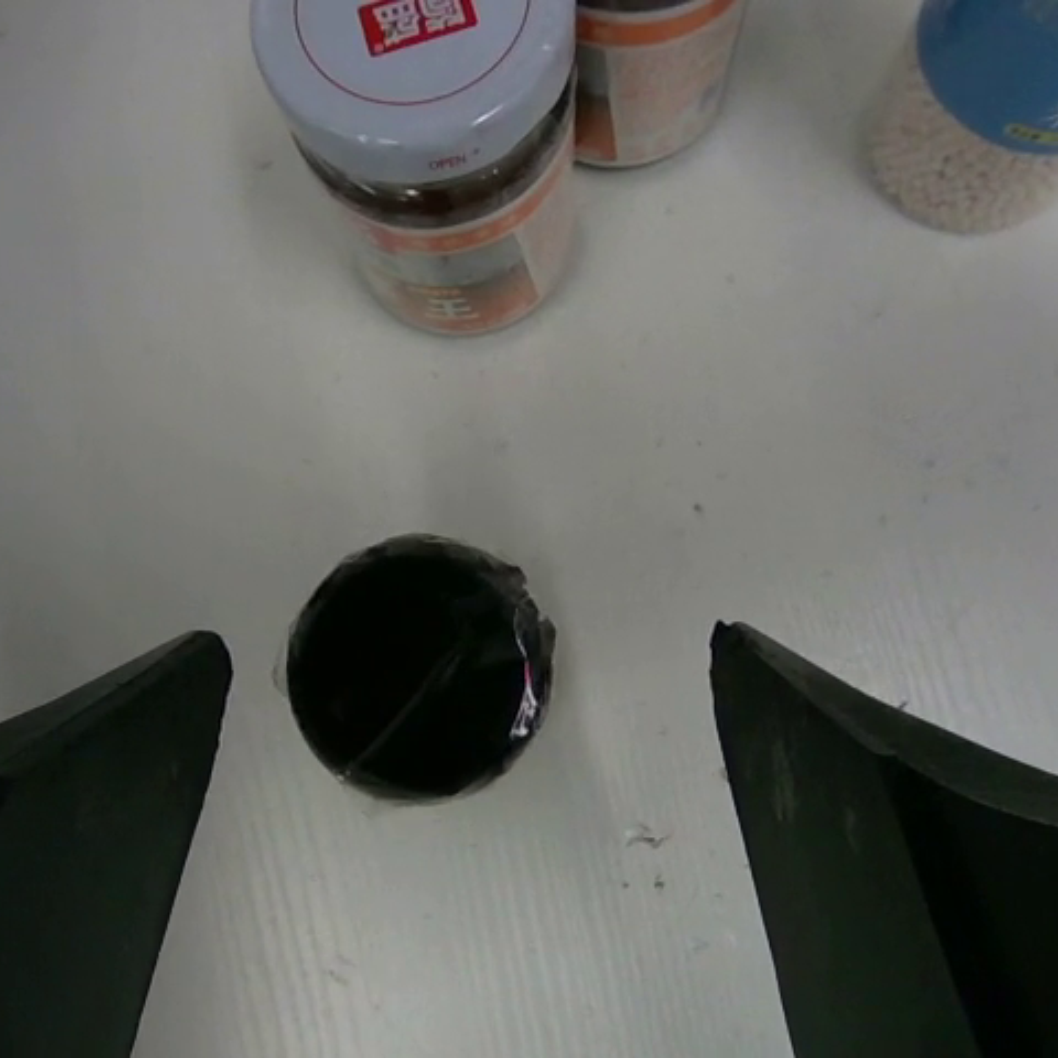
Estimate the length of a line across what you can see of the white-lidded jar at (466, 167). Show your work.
Real size ≈ 5.5 cm
Edge pixels: (311, 167), (569, 167)
Size in pixels = 569 − 311 = 258 px
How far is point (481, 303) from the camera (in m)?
0.22
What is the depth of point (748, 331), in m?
0.24
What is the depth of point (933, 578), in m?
0.22
